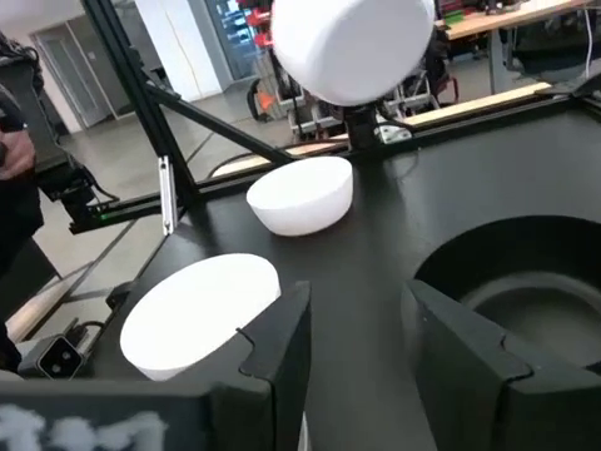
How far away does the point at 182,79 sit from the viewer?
5.263m

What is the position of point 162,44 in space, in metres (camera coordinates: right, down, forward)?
(-1.715, -2.248, 5.067)

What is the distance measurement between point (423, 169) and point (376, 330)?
0.337m

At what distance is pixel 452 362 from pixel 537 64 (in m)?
2.946

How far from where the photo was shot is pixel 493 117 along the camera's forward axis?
0.701 meters

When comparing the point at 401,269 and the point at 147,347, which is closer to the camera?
the point at 147,347

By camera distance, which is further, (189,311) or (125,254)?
(125,254)

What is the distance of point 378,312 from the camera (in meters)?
0.397

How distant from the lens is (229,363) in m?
0.062

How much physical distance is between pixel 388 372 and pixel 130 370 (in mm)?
280

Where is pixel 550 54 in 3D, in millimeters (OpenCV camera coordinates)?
(1516, -1037, 2364)

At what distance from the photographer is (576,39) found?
221.3cm

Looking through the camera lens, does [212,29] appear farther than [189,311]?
Yes

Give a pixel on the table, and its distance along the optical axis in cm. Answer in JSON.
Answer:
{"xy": [353, 288], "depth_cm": 44.1}

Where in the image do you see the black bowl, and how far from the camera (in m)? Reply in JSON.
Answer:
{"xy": [541, 295], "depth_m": 0.344}

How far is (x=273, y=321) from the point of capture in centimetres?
7.8

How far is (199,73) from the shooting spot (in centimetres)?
523.1

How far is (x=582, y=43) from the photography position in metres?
2.201

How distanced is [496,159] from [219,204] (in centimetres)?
48.4
